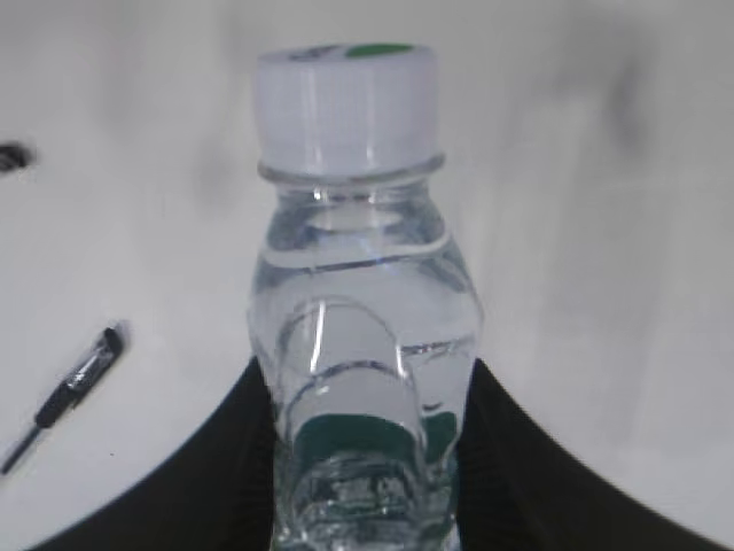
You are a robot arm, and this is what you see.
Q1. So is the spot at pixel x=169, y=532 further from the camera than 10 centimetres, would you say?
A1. No

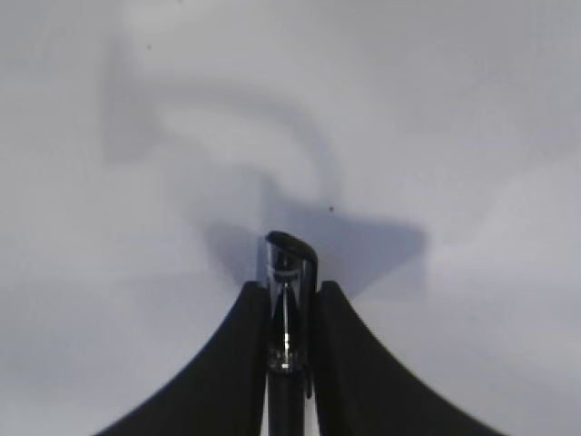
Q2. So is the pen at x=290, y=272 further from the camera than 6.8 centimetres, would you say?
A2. Yes

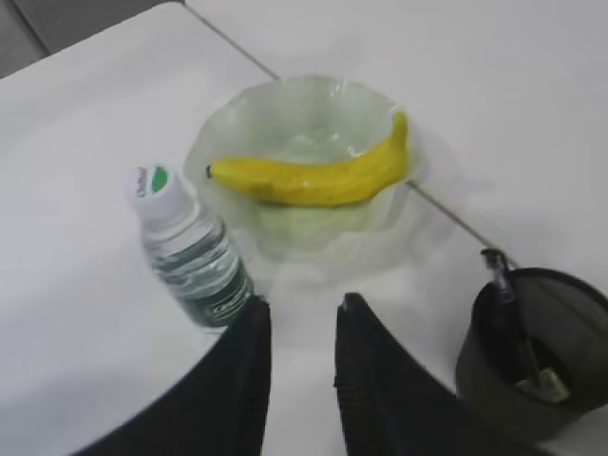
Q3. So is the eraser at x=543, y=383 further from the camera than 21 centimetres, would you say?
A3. Yes

